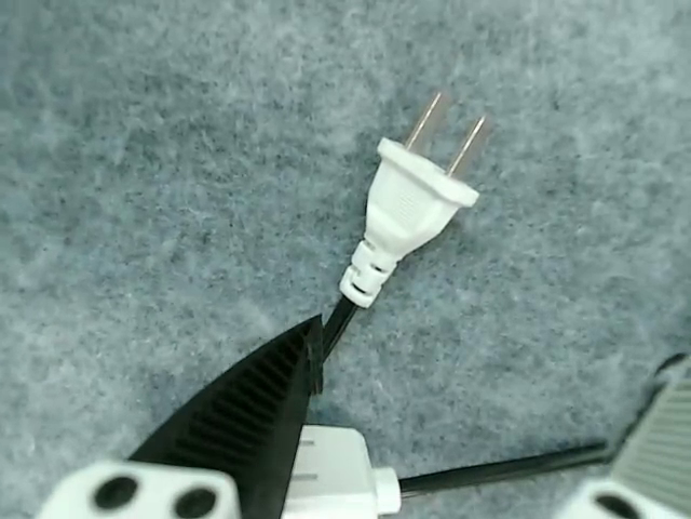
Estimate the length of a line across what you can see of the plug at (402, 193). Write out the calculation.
True span ≈ 2.1 cm
Edges: (378, 168), (440, 232)
Apparent span = √((440 - 378)² + (232 - 168)²) = 89 px
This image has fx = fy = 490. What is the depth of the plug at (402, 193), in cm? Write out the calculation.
Depth = focal length · true span / apparent span = 490 · 2.1 / 89 = 11.6 cm
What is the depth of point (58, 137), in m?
0.12
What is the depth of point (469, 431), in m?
0.14
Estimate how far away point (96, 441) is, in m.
0.14
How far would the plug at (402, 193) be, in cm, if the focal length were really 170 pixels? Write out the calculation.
Depth = focal length · true span / apparent span = 170 · 2.1 / 89 = 4.0 cm
